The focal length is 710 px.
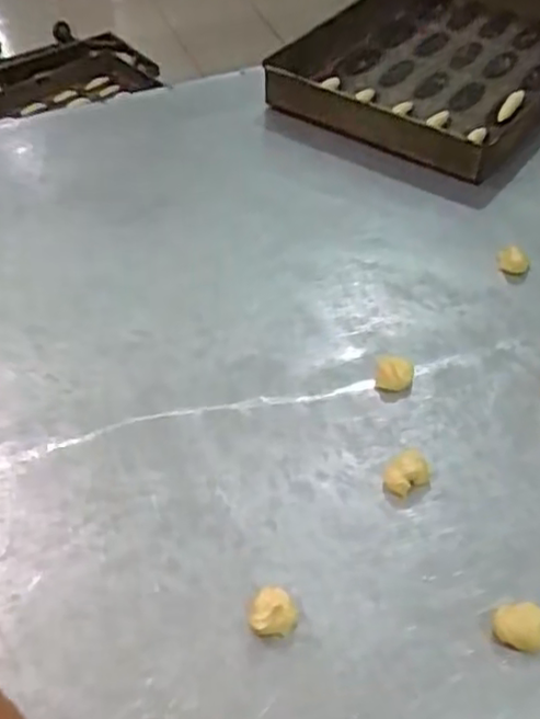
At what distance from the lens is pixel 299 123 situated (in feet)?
3.479

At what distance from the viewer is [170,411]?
712 mm

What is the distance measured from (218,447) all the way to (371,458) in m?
0.146

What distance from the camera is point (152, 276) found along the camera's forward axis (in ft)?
2.805

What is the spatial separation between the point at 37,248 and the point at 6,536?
0.409 meters

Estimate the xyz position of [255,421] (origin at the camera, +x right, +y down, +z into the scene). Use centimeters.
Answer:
(-1.5, 6.2, 70.1)

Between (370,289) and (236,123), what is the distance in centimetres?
40.9

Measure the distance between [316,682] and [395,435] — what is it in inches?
9.73

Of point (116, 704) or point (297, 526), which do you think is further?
point (297, 526)

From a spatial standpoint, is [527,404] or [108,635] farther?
[527,404]

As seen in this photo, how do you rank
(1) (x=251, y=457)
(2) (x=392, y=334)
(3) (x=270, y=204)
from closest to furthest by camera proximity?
(1) (x=251, y=457) → (2) (x=392, y=334) → (3) (x=270, y=204)

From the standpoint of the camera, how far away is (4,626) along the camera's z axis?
553 millimetres

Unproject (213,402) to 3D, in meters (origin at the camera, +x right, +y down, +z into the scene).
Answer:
(-0.058, 0.045, 0.716)

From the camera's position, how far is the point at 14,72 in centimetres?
233.3

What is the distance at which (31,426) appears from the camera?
0.700 m

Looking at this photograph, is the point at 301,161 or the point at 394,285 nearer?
the point at 394,285

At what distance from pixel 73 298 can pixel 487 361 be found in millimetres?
468

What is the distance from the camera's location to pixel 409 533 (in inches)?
24.01

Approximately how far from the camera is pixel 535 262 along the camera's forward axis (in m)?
0.854

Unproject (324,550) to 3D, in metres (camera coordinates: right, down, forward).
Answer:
(0.047, 0.166, 0.602)

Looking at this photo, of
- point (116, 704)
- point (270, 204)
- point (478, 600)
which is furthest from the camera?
point (270, 204)

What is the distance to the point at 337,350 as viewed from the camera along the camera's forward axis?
758 mm

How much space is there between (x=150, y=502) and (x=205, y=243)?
374 millimetres
